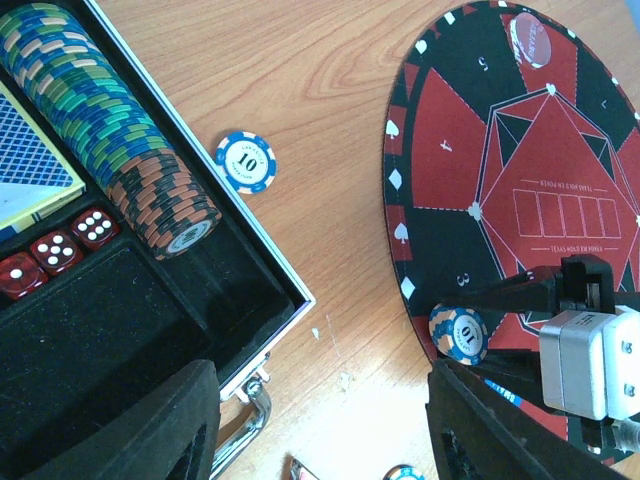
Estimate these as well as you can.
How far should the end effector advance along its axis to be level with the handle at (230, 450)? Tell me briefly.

Approx. 0.071 metres.

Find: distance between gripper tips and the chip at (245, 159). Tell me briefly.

Something like 0.182 metres.

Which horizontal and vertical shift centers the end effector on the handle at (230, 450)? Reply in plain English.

0.049 metres to the left and 0.120 metres down, then it's aligned.

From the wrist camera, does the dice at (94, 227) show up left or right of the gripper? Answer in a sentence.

That's left.

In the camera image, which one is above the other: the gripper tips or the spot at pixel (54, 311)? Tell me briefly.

The spot at pixel (54, 311) appears above the gripper tips in the camera image.

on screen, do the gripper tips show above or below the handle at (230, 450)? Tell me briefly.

In the shot, the gripper tips are above the handle at (230, 450).

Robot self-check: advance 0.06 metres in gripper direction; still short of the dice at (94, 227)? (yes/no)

yes

